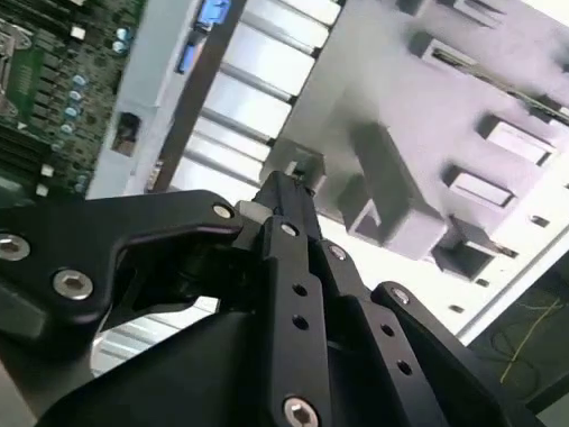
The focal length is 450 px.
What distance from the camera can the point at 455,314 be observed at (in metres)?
0.475

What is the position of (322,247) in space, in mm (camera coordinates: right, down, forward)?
(10, 10, 125)

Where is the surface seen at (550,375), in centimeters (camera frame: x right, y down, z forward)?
(101.8, 62.3, 174.7)

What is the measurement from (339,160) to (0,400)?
33.2cm

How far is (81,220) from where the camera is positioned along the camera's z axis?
0.083 meters

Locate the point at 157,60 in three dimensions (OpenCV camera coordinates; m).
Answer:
(-0.050, -0.061, 0.173)

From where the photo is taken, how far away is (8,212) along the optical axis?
0.075 m

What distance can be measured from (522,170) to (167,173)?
0.295 metres

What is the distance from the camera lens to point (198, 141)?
37.0 centimetres

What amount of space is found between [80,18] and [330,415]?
31.3cm

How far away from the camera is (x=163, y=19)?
0.166m

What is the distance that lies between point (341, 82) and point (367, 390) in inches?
11.53

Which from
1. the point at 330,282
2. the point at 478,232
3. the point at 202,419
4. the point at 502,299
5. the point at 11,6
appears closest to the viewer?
the point at 202,419

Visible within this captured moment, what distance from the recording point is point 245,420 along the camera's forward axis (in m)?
0.064

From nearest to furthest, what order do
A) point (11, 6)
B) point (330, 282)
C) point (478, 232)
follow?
point (330, 282)
point (11, 6)
point (478, 232)

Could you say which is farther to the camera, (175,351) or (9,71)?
(9,71)

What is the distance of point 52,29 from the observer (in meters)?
0.303

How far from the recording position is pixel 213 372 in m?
0.072

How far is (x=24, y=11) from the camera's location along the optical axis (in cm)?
29.7

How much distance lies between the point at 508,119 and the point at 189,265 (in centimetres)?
33.2

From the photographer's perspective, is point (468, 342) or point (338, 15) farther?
point (468, 342)

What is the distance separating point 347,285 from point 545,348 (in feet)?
6.159

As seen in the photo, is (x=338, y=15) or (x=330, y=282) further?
(x=338, y=15)
